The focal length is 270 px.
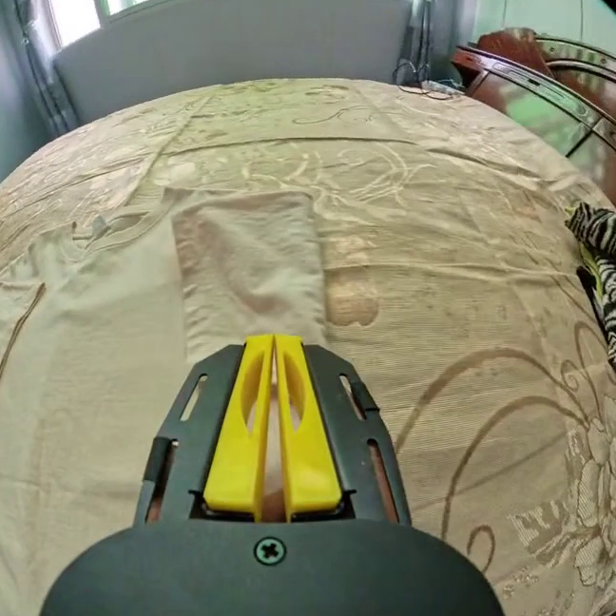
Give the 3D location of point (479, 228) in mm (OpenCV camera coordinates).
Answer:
(291, -143, 398)

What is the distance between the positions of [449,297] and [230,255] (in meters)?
0.268

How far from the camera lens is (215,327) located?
0.841 ft

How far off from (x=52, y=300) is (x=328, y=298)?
381 mm

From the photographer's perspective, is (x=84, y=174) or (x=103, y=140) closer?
(x=84, y=174)

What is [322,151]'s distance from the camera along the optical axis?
49.7 cm

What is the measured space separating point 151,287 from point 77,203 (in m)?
0.403

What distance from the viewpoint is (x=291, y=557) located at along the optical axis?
3.7 centimetres

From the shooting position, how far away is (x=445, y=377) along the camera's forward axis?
0.788 feet

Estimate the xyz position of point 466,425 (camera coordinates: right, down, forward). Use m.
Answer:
(0.154, 0.103, 0.212)

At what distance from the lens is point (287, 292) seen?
284 mm

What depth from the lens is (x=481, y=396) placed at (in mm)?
229

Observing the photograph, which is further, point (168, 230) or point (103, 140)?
point (103, 140)

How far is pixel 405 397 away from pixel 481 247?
0.956 feet

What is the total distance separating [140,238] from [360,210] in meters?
0.324

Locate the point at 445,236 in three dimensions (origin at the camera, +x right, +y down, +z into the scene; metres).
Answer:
(0.205, -0.112, 0.370)

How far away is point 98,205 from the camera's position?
0.406 m

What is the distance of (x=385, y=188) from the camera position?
0.429 m

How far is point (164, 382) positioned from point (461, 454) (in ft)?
0.941

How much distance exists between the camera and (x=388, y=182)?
1.444 ft

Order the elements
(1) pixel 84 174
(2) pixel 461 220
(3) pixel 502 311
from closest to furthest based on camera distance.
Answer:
(3) pixel 502 311, (2) pixel 461 220, (1) pixel 84 174

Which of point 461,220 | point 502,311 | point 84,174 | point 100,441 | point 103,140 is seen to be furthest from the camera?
point 103,140

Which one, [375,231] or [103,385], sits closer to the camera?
[103,385]
